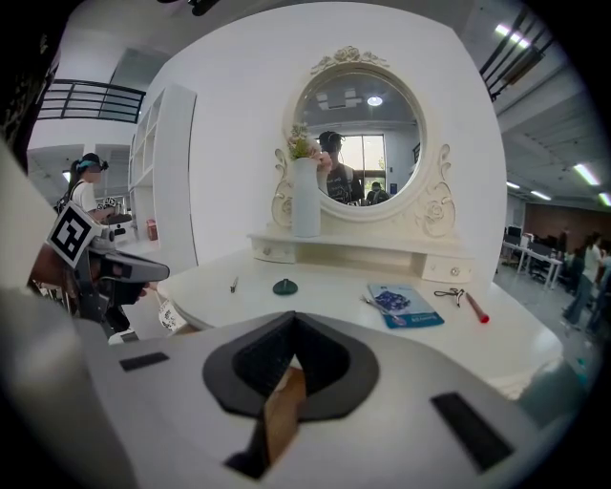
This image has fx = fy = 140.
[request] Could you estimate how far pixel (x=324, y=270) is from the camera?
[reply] approximately 41.4 cm
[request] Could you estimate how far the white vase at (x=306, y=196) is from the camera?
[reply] approximately 41.2 cm
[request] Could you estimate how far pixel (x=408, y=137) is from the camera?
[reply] approximately 35.6 cm
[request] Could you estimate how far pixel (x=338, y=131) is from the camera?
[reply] approximately 43.6 cm
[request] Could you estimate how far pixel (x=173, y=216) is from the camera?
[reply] approximately 74.7 cm
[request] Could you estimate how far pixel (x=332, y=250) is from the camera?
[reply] approximately 50.7 cm
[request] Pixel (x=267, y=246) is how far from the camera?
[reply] approximately 46.9 cm
